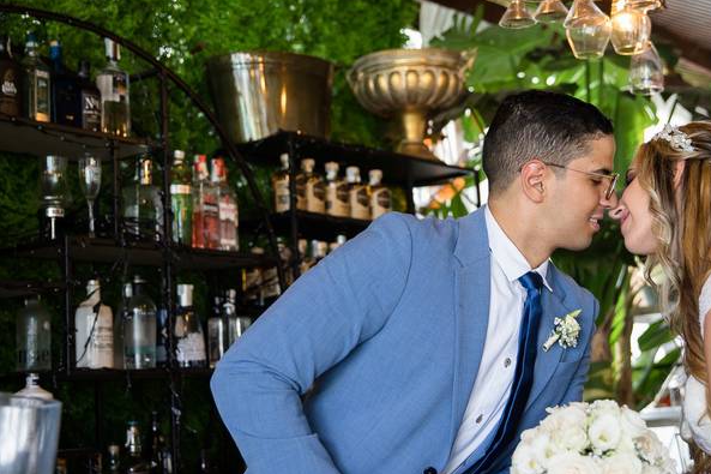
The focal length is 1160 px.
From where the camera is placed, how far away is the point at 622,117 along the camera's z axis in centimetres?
484

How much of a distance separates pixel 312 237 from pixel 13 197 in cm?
121

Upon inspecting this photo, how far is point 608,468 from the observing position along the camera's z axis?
1.65 meters

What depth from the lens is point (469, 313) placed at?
2.15 m

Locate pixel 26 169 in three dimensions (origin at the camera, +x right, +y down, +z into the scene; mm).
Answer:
(-969, -199, 3475)

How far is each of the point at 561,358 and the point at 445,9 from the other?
506 centimetres

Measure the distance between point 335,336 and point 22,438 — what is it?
114 centimetres

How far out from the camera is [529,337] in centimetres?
223

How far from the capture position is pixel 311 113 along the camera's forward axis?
3998 mm

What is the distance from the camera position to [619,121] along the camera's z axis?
15.8ft

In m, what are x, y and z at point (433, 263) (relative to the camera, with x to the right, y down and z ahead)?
(0.14, 0.05, 2.15)

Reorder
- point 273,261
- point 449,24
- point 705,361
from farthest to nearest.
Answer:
point 449,24, point 273,261, point 705,361

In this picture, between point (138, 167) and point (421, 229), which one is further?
point (138, 167)

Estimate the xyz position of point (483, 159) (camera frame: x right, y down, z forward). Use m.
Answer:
(0.27, -0.16, 2.41)

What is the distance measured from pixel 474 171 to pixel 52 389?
1.86 meters

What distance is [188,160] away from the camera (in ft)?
12.8

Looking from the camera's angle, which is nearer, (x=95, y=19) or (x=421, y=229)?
(x=421, y=229)

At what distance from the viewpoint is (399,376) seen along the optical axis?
2107 mm

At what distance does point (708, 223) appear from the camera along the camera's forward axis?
6.72 feet

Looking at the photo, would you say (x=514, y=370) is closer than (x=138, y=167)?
Yes

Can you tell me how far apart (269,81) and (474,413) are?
1.96 metres

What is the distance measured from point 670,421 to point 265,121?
1.64 m

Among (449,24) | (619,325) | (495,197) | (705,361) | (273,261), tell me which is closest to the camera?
(705,361)
